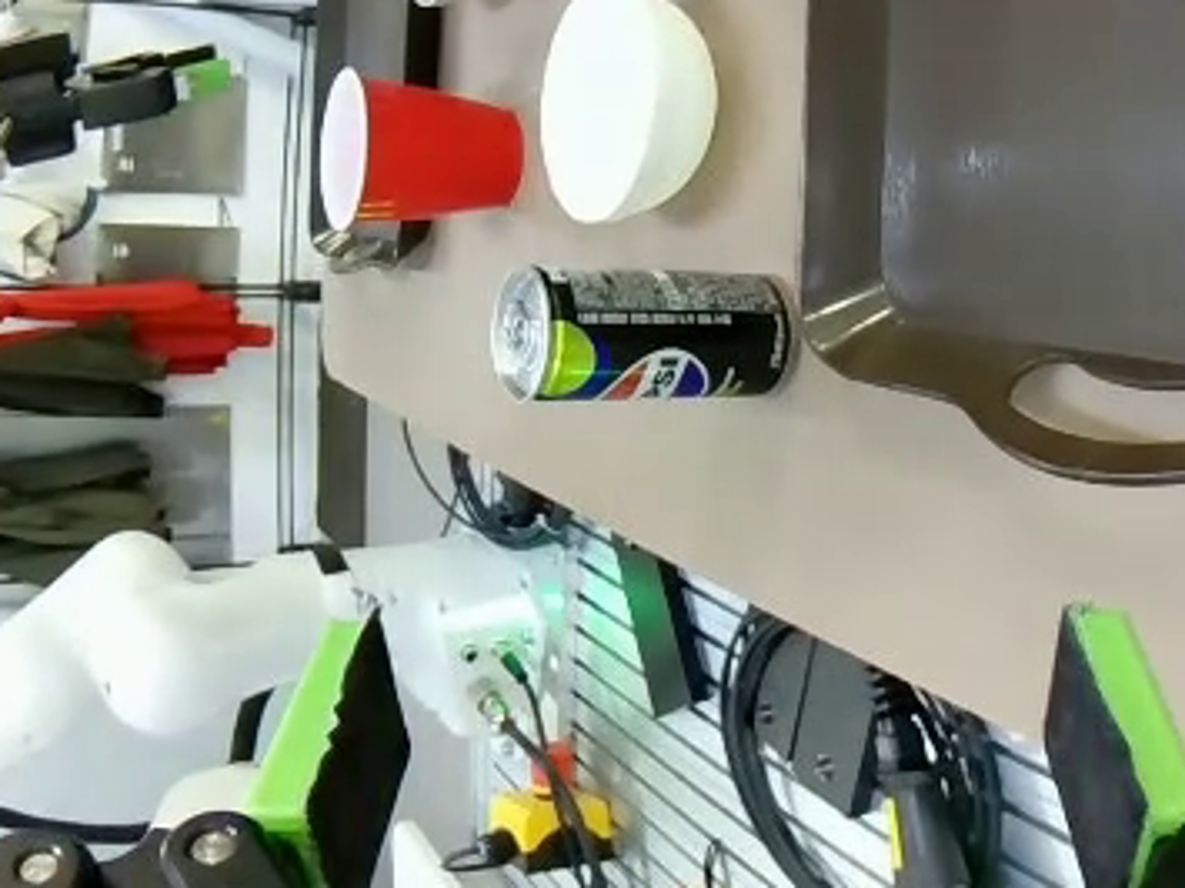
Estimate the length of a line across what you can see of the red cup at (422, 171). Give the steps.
Actual size ~ 7.9 cm
Endpoints: (422, 88), (422, 218)
Size in pixels = 218 - 88 = 130 px
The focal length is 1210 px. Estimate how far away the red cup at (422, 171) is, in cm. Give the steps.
Distance = focal length * actual size / size in pixels = 1210 * 7.9 / 130 = 73.5 cm
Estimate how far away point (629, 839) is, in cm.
93.1
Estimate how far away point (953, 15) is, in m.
0.41
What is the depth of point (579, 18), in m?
0.56
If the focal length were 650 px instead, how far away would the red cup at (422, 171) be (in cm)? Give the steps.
Distance = focal length * actual size / size in pixels = 650 * 7.9 / 130 = 39.5 cm
